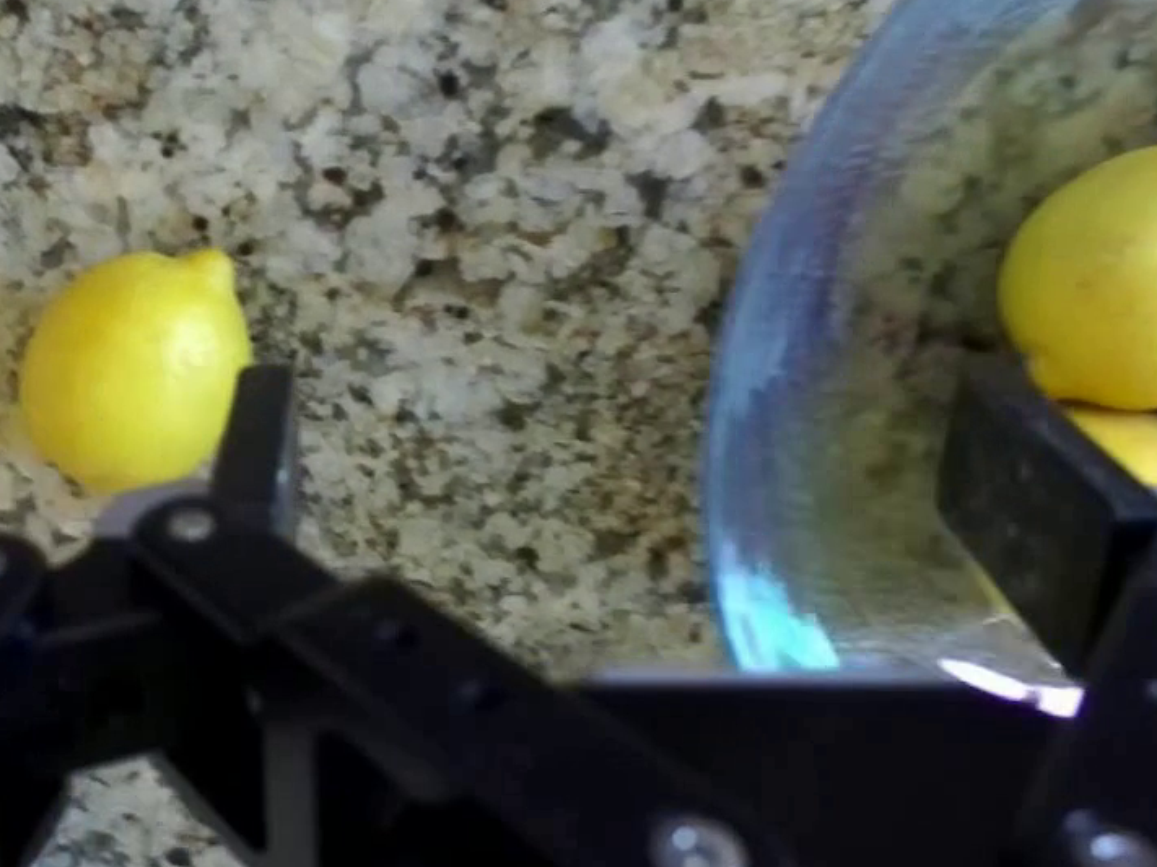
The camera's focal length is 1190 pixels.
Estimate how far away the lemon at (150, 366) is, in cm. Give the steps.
Real span ~ 6.0 cm
Edge pixels: (19, 395), (250, 345)
Span in pixels = sqrt((250 - 19)**2 + (395 - 345)**2) = 236 px
Distance = focal length * real span / span in pixels = 1190 * 6.0 / 236 = 30.3 cm
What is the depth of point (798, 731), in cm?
9.1
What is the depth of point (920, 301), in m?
0.329
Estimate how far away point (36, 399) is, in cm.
30.4
